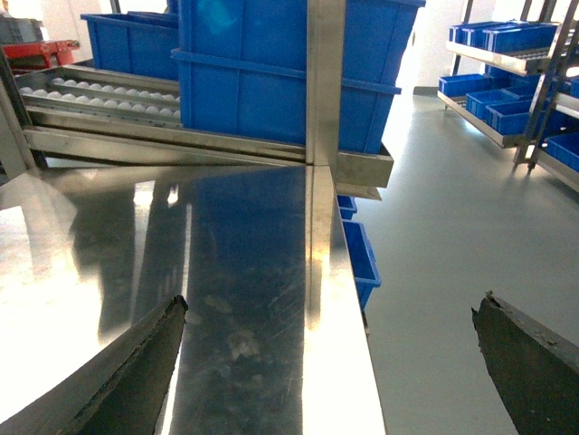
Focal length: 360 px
Operator: Estimate the camera's range to the point at (355, 136).
Robot: Approx. 81.1 centimetres.
Operator: Does the gap between the lens and the point at (313, 98) exceed 40 centimetres?
Robot: Yes.
Operator: i need the depth for the point at (31, 320)
Robot: Approx. 37.6 centimetres.
Operator: Along the viewing direction, how far away is the point at (500, 362)?
Robot: Approx. 8.9 centimetres.
Operator: In terms of distance from the camera, does the point at (129, 86) exceed the point at (263, 68)?
Robot: Yes.
Operator: How far is the point at (263, 68) from the point at (500, 362)?
Robot: Approx. 74.6 centimetres.
Operator: In this image, is the point at (144, 389) over 4 centimetres away from the camera?
Robot: Yes.
